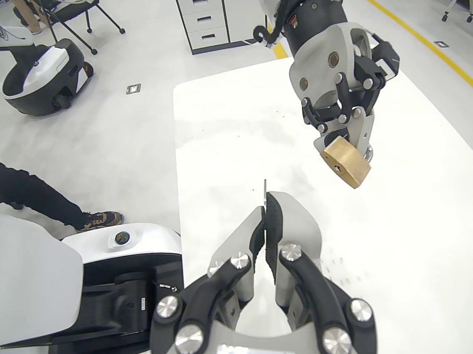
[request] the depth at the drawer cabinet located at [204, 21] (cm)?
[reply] The depth is 167.1 cm.
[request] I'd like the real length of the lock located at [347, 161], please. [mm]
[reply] 46 mm, roughly.
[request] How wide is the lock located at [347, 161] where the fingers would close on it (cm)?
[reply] I'd put it at 2.8 cm.
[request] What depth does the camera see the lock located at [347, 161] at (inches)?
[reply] The lock located at [347, 161] sits about 7.1 in away.
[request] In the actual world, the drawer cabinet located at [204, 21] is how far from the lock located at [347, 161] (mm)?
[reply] Close to 2269 mm.
